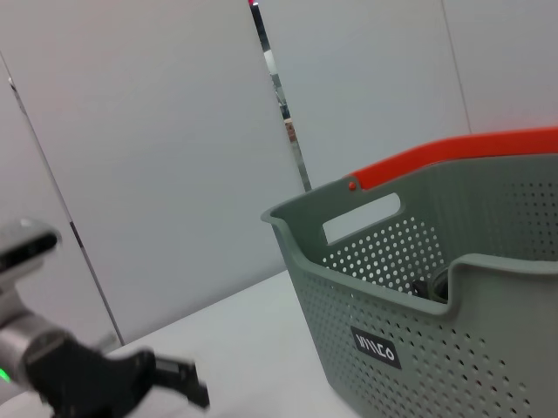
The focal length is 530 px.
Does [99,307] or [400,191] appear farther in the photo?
[99,307]

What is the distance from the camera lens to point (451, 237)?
0.626 meters

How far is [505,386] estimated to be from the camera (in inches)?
11.49

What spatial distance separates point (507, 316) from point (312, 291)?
0.735 ft

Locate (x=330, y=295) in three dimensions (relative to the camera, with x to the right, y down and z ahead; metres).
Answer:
(0.038, 0.070, 0.434)

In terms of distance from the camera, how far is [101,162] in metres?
0.847

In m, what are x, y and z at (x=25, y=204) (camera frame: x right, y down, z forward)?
(-0.395, -0.010, 0.814)

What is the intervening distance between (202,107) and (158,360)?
517 millimetres

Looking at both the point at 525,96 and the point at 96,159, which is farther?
the point at 96,159

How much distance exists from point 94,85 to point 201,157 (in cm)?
20.0

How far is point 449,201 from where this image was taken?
0.614 meters

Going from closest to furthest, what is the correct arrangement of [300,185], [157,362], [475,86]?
[157,362] < [475,86] < [300,185]

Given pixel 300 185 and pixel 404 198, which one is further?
pixel 300 185

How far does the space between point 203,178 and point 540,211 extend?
0.549 metres

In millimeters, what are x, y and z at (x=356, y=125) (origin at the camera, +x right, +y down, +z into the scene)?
(108, -128, 798)

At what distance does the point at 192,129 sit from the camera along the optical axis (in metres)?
0.892

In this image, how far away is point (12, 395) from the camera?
82.2 centimetres

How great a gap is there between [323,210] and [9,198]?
514 millimetres

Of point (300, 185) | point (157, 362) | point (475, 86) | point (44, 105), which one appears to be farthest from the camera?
point (300, 185)

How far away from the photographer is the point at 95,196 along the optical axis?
2.787 feet

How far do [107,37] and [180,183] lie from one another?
0.830ft

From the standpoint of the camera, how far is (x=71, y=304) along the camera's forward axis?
853 mm

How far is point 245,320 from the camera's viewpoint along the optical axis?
0.795 metres
